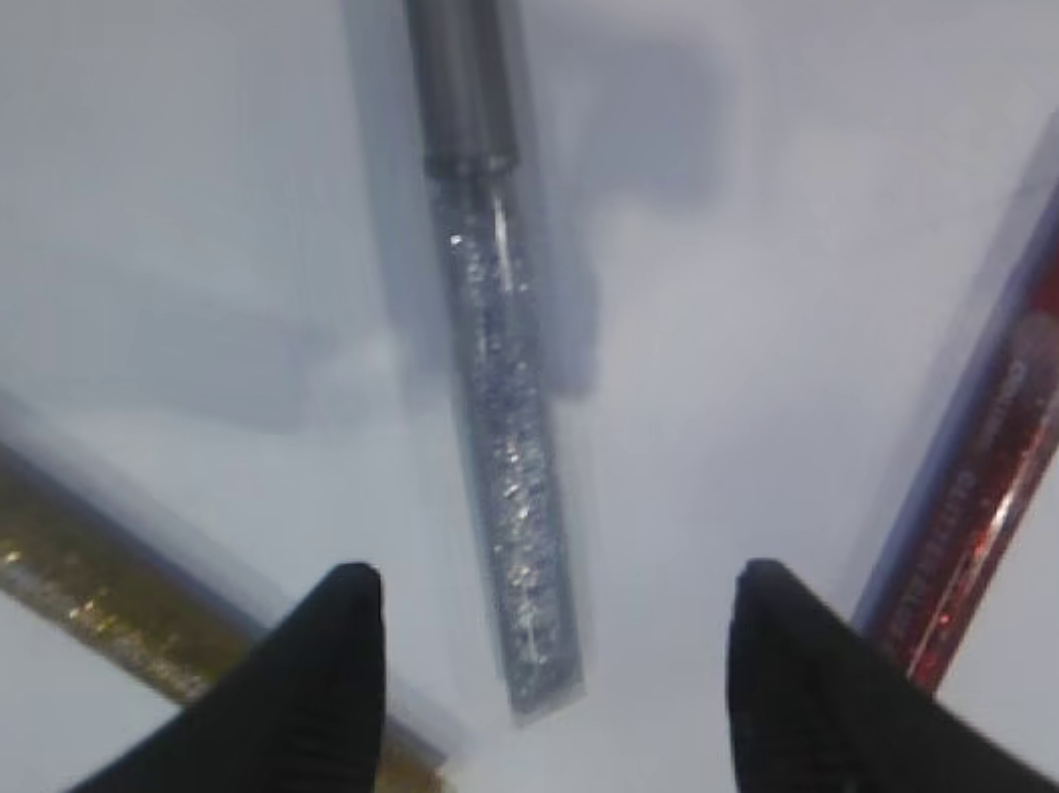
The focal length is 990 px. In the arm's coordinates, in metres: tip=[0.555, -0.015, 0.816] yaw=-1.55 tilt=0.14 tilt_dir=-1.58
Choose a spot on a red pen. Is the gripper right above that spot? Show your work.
Red pen: at (1023, 421)
Going straight down, the gripper lands at: (519, 471)
Gap right in the picture ≈ 0.087 m
Gap up in the picture ≈ 0.004 m
Picture right, in the arm's axes = (cos(yaw), sin(yaw)) = (cos(-1.55), sin(-1.55)) = (0.021, -1.000)
Picture up, in the arm's axes = (-sin(yaw), cos(yaw)) = (1.000, 0.021)
Move = gap right * picture right + gap up * picture up = 0.087 * (0.021, -1.000) + 0.004 * (1.000, 0.021) = (0.006, -0.087) m
Target = tip + move = (0.555, -0.015) + (0.006, -0.087) = (0.561, -0.102) m
Length of the move = sqrt(0.006^2 + (-0.087)^2) = 0.087 m
Lined up (within 0.02 m)? 0.087 >= 0.02, so no
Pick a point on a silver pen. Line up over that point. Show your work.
Silver pen: at (500, 383)
Going straight down, the gripper lands at: (519, 471)
Gap right in the picture ≈ -0.003 m
Gap up in the picture ≈ 0.015 m
Picture right, in the arm's axes = (cos(yaw), sin(yaw)) = (cos(-1.55), sin(-1.55)) = (0.021, -1.000)
Picture up, in the arm's axes = (-sin(yaw), cos(yaw)) = (1.000, 0.021)
Move = gap right * picture right + gap up * picture up = -0.003 * (0.021, -1.000) + 0.015 * (1.000, 0.021) = (0.015, 0.003) m
Target = tip + move = (0.555, -0.015) + (0.015, 0.003) = (0.570, -0.012) m
Length of the move = sqrt(0.015^2 + 0.003^2) = 0.015 m
Lined up to begin with (within 0.02 m)? 0.015 < 0.02, so yes
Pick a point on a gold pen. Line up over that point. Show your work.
Gold pen: at (77, 562)
Going straight down, the gripper lands at: (519, 471)
Gap right in the picture ≈ -0.066 m
Gap up in the picture ≈ -0.008 m
Picture right, in the arm's axes = (cos(yaw), sin(yaw)) = (cos(-1.55), sin(-1.55)) = (0.021, -1.000)
Picture up, in the arm's axes = (-sin(yaw), cos(yaw)) = (1.000, 0.021)
Move = gap right * picture right + gap up * picture up = -0.066 * (0.021, -1.000) + (-0.008) * (1.000, 0.021) = (-0.009, 0.066) m
Target = tip + move = (0.555, -0.015) + (-0.009, 0.066) = (0.546, 0.051) m
Length of the move = sqrt((-0.009)^2 + 0.066^2) = 0.067 m
Lined up to begin with (within 0.02 m)? 0.067 >= 0.02, so no
